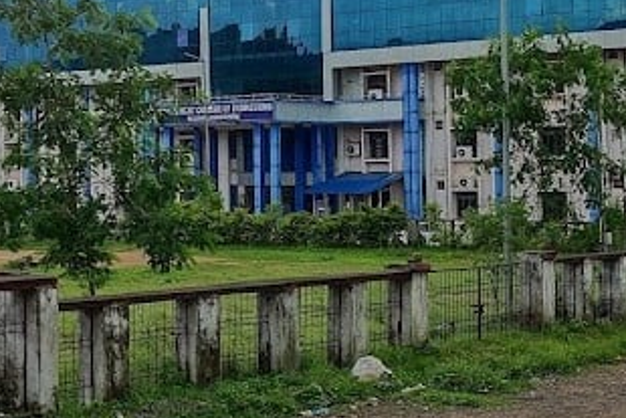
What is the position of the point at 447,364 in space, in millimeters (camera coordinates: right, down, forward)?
(1552, 1792, 15710)

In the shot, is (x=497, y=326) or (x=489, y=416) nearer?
(x=489, y=416)

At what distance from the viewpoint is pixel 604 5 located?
176ft

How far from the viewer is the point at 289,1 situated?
63.3 meters

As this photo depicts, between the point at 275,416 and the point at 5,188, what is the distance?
4330mm

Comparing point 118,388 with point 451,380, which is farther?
point 451,380

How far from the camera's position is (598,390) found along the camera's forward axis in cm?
1497

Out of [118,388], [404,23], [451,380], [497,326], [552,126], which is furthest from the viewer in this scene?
[404,23]

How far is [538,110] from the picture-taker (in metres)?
23.2

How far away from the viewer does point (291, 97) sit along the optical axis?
60.2 metres

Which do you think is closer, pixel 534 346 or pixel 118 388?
pixel 118 388

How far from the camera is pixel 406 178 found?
59560 millimetres

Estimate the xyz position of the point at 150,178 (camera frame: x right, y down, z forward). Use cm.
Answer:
(-180, -34, 1484)

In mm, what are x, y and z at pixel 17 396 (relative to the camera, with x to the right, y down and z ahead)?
(-2522, 1596, 11528)

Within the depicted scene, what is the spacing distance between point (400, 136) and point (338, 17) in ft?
20.9

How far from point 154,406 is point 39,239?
3.57m

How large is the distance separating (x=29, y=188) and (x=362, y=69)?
4746cm

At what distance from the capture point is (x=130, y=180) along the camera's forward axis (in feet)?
48.9

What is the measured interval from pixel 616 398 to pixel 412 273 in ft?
9.50

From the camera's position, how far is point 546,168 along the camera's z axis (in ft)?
77.3

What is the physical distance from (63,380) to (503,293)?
7657mm

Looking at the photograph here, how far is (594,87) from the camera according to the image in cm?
2373

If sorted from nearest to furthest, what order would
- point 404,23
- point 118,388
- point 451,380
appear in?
1. point 118,388
2. point 451,380
3. point 404,23
